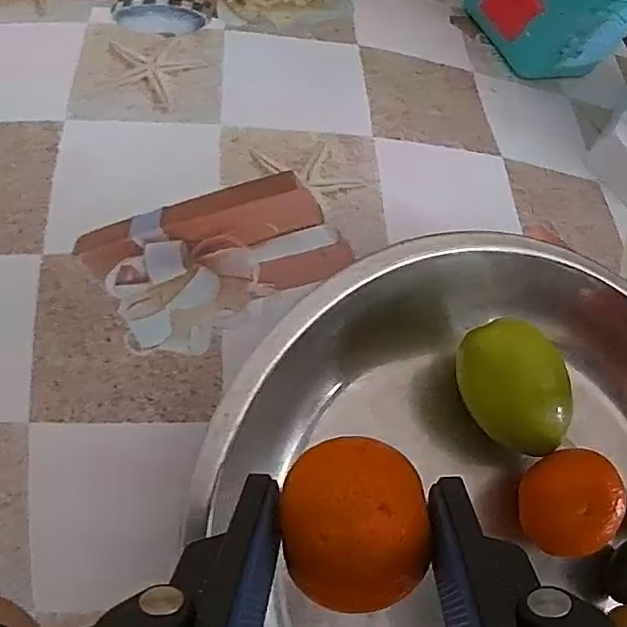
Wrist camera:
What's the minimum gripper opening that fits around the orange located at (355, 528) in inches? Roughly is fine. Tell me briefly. The physical width of the orange located at (355, 528) comes out to 1 in.
